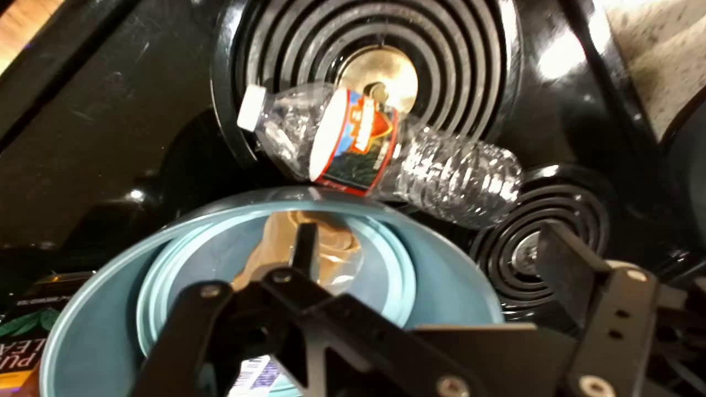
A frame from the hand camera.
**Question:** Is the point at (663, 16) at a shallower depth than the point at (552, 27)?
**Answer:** No.

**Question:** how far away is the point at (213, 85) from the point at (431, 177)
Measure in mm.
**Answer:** 168 mm.

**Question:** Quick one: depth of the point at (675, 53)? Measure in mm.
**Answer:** 409 mm.

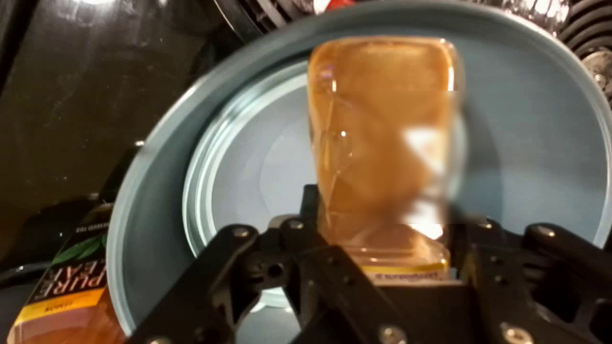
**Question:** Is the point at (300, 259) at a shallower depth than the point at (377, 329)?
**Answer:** No.

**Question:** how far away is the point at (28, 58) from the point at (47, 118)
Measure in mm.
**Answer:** 43 mm.

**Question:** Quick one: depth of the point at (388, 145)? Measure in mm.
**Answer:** 138 mm.

